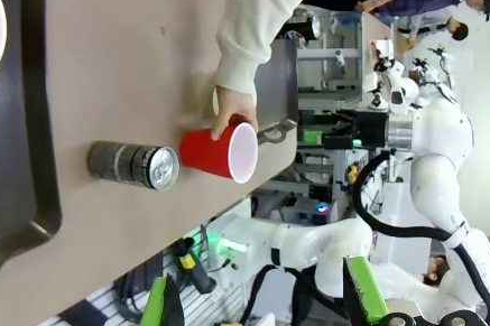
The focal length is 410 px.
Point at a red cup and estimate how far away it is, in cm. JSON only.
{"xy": [228, 157], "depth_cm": 69.8}
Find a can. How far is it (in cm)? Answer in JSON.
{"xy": [148, 166], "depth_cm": 49.9}
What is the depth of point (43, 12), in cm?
42.7
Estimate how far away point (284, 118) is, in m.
1.210
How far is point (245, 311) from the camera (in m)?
1.577
